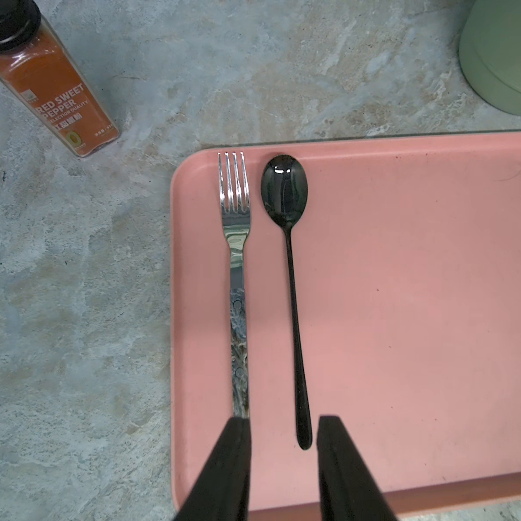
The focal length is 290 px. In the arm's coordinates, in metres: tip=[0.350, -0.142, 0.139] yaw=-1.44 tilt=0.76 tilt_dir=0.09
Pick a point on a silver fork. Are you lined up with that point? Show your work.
Silver fork: at (235, 225)
Spot straight below the gripper: (277, 387)
Gap right in the image ≈ -0.035 m
Gap up in the image ≈ 0.118 m
Image right, in the arm's axes = (cos(yaw), sin(yaw)) = (cos(-1.44), sin(-1.44)) = (0.130, -0.991)
Image up, in the arm's axes = (-sin(yaw), cos(yaw)) = (0.991, 0.130)
Move = gap right × image right + gap up × image up = -0.035 × (0.130, -0.991) + 0.118 × (0.991, 0.130) = (0.112, 0.050) m
New position = tip + move = (0.350, -0.142) + (0.112, 0.050) = (0.462, -0.092) m
Distance to move = √(0.112² + 0.050²) = 0.123 m
Lined up (within 0.02 m)? 0.123 ≥ 0.02, so no
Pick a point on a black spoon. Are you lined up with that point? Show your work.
Black spoon: at (285, 189)
Spot straight below the gripper: (277, 387)
Gap right in the image ≈ 0.007 m
Gap up in the image ≈ 0.142 m
Image right, in the arm's axes = (cos(yaw), sin(yaw)) = (cos(-1.44), sin(-1.44)) = (0.130, -0.991)
Image up, in the arm's axes = (-sin(yaw), cos(yaw)) = (0.991, 0.130)
Move = gap right × image right + gap up × image up = 0.007 × (0.130, -0.991) + 0.142 × (0.991, 0.130) = (0.142, 0.012) m
New position = tip + move = (0.350, -0.142) + (0.142, 0.012) = (0.492, -0.130) m
Distance to move = √(0.142² + 0.012²) = 0.143 m
Lined up (within 0.02 m)? 0.143 ≥ 0.02, so no
